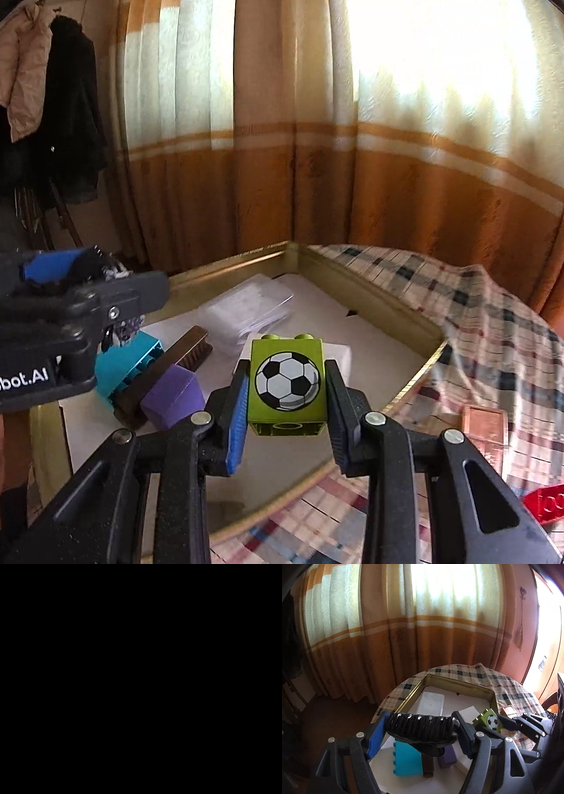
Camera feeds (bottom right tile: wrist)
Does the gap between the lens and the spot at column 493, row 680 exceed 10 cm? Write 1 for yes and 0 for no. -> 1
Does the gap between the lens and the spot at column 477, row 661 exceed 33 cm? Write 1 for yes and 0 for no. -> 1
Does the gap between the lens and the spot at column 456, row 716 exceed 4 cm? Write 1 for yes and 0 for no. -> 1
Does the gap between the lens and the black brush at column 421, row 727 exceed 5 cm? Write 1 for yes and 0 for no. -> 1
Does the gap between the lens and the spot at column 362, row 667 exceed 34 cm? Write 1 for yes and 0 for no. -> 1
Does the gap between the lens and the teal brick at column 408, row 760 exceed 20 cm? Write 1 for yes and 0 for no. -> 0
